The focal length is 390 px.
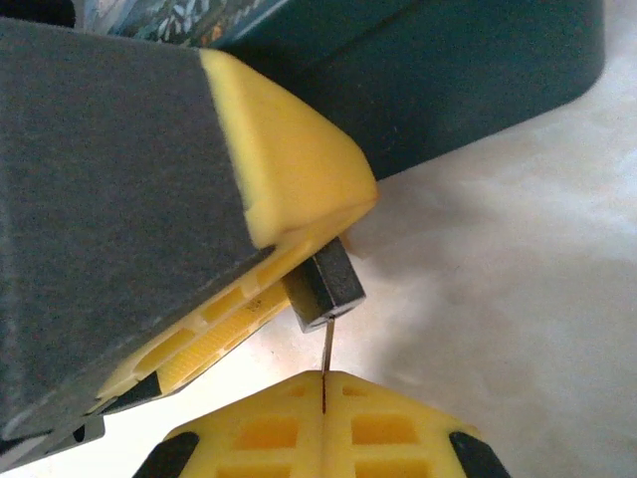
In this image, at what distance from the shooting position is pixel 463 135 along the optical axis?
11.2 centimetres

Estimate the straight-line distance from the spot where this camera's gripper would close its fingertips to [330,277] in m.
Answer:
0.029

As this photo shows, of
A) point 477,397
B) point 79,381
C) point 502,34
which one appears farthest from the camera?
point 477,397

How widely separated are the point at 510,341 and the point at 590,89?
0.070 meters

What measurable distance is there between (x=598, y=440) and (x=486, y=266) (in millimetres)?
46

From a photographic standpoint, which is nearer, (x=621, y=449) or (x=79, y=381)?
(x=79, y=381)

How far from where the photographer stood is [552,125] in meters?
0.106

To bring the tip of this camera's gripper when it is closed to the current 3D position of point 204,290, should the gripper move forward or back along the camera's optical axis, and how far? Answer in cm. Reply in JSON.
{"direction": "back", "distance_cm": 4.0}

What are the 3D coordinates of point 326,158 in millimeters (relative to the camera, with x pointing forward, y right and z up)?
(69, 1, 15)

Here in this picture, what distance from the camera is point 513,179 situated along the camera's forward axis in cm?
10.9

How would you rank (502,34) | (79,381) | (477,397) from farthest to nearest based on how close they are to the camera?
(477,397), (502,34), (79,381)

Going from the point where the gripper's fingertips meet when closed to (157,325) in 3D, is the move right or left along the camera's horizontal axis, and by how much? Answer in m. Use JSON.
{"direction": "left", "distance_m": 0.021}

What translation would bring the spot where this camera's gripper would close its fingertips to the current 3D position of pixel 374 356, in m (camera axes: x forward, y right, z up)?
(0.028, 0.017, 0.000)

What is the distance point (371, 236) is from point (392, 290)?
0.020 metres

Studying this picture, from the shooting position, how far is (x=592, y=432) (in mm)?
86

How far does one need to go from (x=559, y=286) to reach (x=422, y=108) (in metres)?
0.056

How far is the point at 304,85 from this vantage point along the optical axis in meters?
0.082

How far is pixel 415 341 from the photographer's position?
0.115 m

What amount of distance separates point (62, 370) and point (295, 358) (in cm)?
10.0

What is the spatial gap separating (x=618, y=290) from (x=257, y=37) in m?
0.095

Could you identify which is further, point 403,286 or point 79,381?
point 403,286

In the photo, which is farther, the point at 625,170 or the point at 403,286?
the point at 403,286

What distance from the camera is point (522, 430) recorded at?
0.309ft

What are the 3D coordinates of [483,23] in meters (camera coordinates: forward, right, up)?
(0.075, 0.032, 0.042)

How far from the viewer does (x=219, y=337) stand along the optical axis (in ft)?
0.316

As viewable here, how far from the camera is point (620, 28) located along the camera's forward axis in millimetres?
101

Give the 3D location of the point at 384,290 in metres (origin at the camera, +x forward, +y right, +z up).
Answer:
(0.124, 0.021, -0.015)
